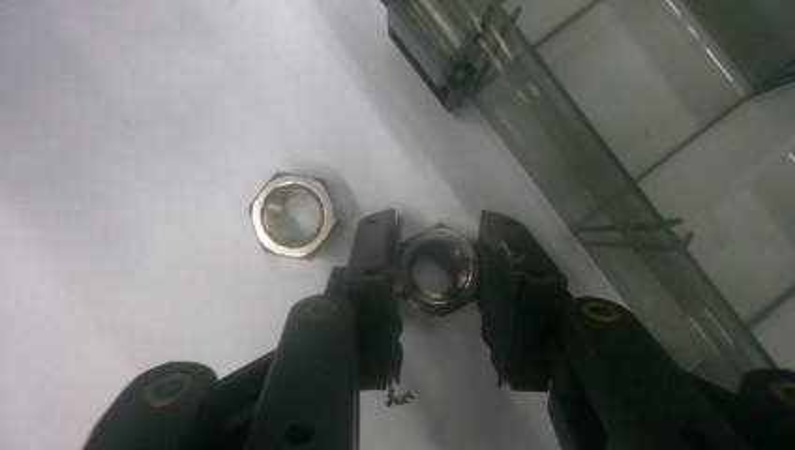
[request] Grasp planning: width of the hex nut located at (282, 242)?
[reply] ~2.1 cm
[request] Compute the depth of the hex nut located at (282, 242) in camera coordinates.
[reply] ~10.0 cm
